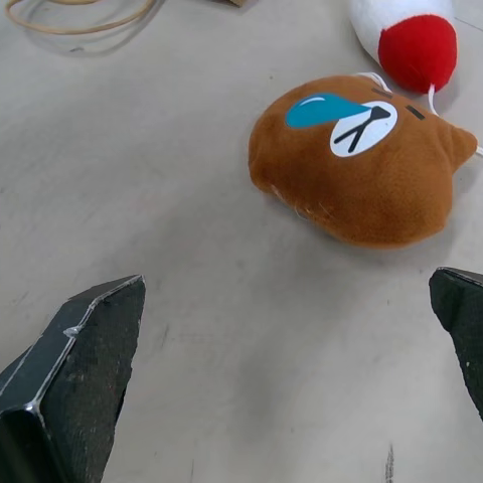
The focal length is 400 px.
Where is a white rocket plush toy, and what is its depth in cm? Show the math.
Pixel: (407, 35)
Edges: (363, 47), (456, 47)
Apparent size = 456 - 363 = 93 px
True size: about 5.3 cm
Distance = focal length * true size / apparent size = 400 * 5.3 / 93 = 22.8 cm
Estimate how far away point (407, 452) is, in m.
0.148
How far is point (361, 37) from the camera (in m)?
0.245
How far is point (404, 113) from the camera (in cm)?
17.5
